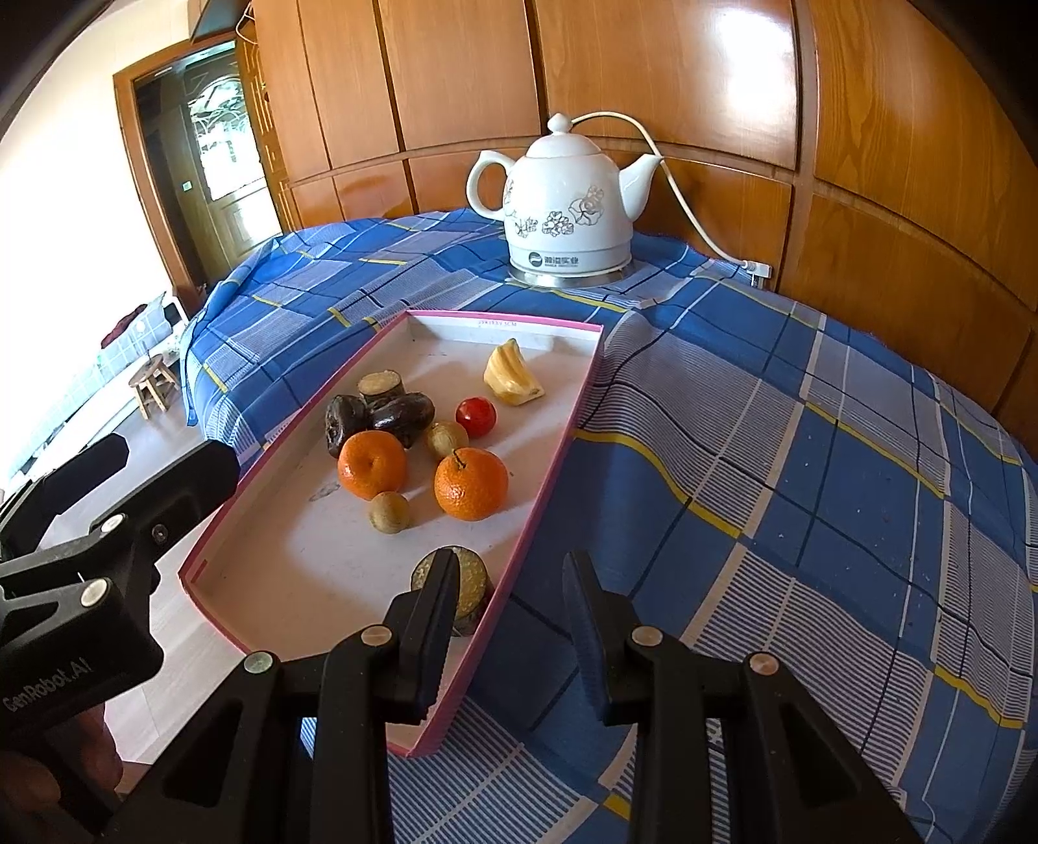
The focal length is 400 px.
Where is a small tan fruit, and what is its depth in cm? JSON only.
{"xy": [390, 511], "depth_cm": 20.7}
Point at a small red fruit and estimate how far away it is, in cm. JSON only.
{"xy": [473, 414], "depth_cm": 25.2}
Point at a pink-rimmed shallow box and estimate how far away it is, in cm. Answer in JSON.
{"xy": [290, 569], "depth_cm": 20.8}
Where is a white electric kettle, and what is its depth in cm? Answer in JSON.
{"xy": [571, 206], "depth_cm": 34.7}
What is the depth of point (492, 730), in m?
0.145
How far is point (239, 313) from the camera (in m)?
0.560
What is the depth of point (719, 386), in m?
0.281
